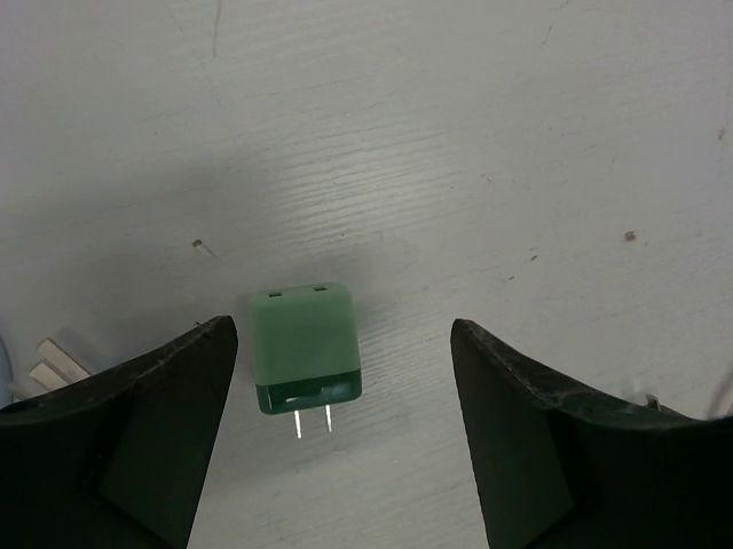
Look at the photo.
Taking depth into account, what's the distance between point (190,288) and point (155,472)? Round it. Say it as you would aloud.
ten centimetres
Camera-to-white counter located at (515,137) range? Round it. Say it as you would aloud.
twenty-one centimetres
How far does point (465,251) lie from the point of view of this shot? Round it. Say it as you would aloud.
twenty-one centimetres
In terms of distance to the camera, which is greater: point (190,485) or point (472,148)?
point (472,148)
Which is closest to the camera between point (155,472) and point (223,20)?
point (155,472)
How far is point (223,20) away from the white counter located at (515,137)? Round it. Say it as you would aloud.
thirteen centimetres
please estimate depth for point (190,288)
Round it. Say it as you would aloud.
eighteen centimetres
